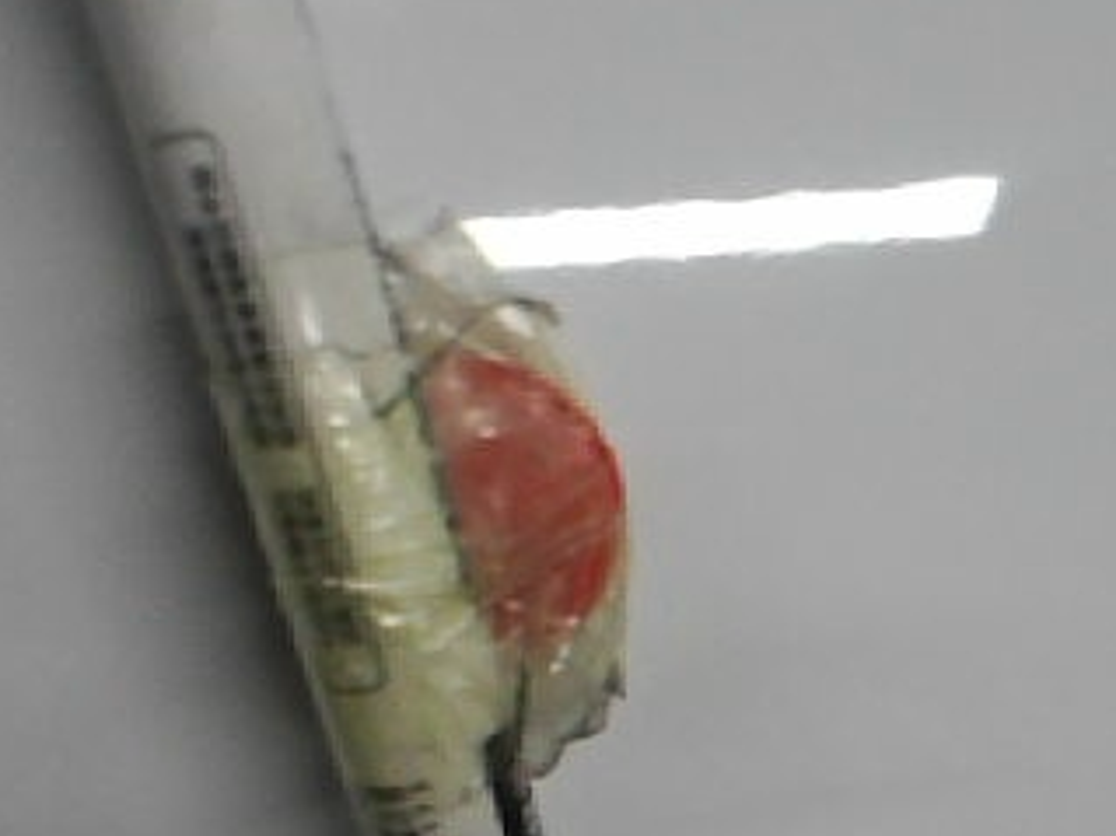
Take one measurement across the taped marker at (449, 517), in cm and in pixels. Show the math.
Physical size ≈ 3.3 cm
Edges: (267, 578), (616, 463)
Size in pixels = √((616 - 267)² + (578 - 463)²) = 367 px
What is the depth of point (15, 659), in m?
0.158
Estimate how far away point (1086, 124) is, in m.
0.166
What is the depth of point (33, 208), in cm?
14.7
